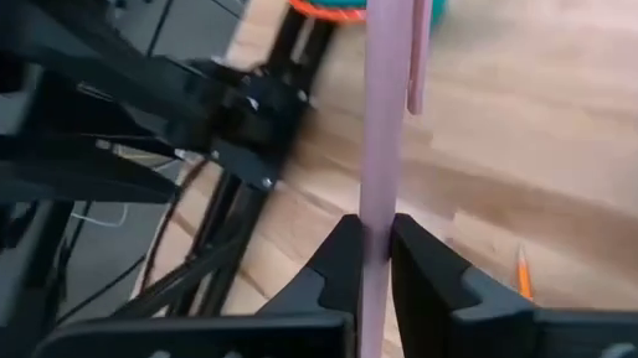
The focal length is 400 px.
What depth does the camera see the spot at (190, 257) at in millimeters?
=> 507
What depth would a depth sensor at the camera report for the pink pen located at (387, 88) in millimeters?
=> 92
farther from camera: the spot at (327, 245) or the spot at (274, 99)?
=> spot at (274, 99)
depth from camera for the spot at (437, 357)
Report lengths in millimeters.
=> 65
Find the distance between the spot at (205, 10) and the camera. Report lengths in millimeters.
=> 2130
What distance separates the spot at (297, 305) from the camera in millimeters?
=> 62
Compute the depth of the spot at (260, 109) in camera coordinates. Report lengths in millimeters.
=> 463
